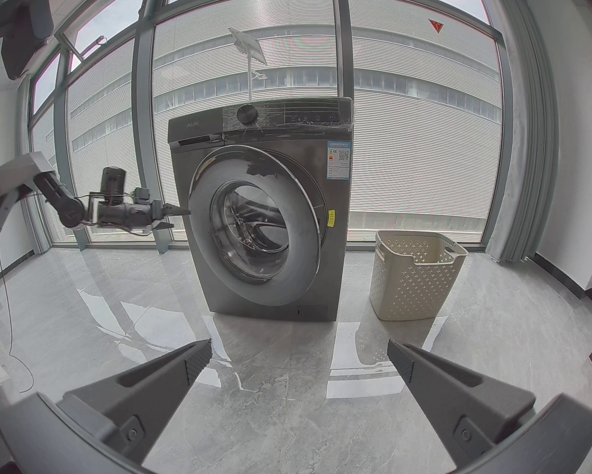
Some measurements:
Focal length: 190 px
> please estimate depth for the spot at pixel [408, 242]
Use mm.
856
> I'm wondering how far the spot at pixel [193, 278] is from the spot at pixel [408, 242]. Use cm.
125.2
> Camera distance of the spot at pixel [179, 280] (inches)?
42.7
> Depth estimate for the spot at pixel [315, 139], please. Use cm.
50.2
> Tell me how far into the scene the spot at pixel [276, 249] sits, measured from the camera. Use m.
0.661
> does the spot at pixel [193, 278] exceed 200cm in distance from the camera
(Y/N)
N
